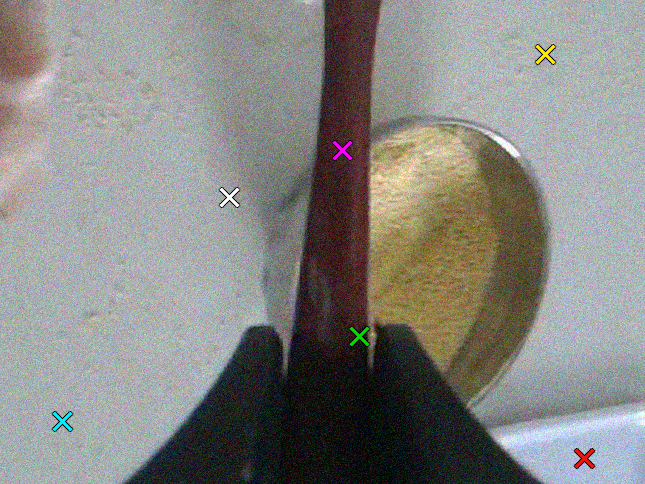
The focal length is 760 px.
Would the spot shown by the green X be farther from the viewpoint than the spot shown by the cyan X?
nope
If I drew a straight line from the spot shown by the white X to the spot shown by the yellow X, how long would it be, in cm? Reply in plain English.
From the spot shown by the white X to the spot shown by the yellow X it is 20.0 cm.
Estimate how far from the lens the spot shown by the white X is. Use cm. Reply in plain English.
The picture puts the spot shown by the white X at a depth of 33.7 cm.
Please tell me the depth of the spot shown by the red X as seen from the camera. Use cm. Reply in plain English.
The spot shown by the red X lies at roughly 51.5 cm from the camera.
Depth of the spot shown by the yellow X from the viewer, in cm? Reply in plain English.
The scene depth at the spot shown by the yellow X is 41.5 cm.
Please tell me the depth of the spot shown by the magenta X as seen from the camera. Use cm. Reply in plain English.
Along the camera's viewing axis, the spot shown by the magenta X is 10.9 cm out.
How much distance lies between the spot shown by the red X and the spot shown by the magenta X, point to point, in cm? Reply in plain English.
Going straight from the spot shown by the red X to the spot shown by the magenta X covers 46.6 cm.
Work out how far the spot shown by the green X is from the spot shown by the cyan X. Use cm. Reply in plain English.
A straight line from the spot shown by the green X to the spot shown by the cyan X would be 25.0 cm long.
